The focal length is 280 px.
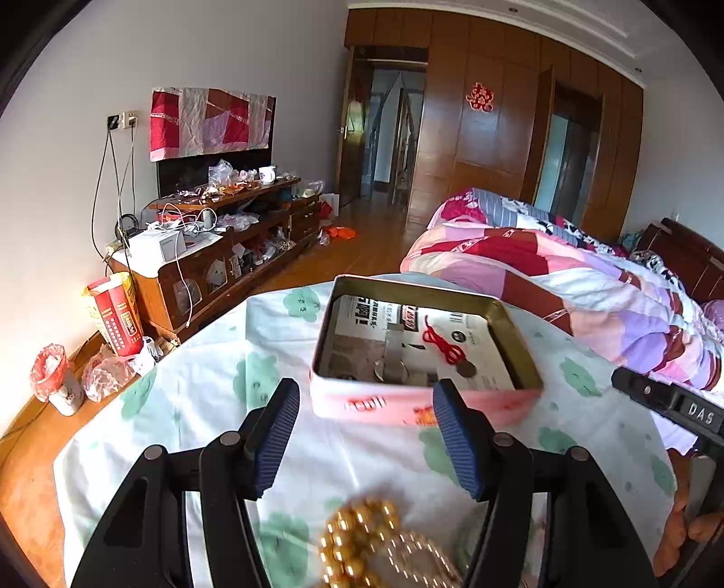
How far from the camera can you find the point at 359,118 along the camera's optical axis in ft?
9.29

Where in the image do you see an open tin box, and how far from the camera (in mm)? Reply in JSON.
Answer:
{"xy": [425, 353], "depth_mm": 278}

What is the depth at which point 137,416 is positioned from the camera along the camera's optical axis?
0.16 meters

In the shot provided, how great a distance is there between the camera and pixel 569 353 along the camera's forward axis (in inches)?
11.26

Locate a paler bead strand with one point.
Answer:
(421, 561)

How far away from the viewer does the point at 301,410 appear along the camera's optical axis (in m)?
0.21

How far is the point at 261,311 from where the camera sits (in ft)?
0.96

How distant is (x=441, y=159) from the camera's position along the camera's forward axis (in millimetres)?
2512

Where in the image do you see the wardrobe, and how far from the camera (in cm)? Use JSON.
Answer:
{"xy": [481, 96], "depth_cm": 198.1}

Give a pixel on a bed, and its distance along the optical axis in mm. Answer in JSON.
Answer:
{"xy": [566, 281], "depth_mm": 596}

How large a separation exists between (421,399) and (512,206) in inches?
66.53

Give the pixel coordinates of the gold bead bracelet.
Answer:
(356, 538)

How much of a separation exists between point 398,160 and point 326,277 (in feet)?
9.52

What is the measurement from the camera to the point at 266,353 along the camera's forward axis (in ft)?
0.81

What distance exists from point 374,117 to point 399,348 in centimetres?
408.0

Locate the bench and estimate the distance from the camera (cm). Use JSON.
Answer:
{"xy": [218, 408], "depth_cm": 19.0}

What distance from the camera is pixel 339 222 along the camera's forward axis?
8.527 feet

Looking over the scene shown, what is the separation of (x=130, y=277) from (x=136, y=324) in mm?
202

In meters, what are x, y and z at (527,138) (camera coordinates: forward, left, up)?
(2.055, -1.659, 1.766)

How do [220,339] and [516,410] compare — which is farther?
[220,339]

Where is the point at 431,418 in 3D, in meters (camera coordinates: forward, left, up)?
(0.202, -0.052, -0.083)

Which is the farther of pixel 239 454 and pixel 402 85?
pixel 402 85

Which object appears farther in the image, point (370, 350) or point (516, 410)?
point (370, 350)
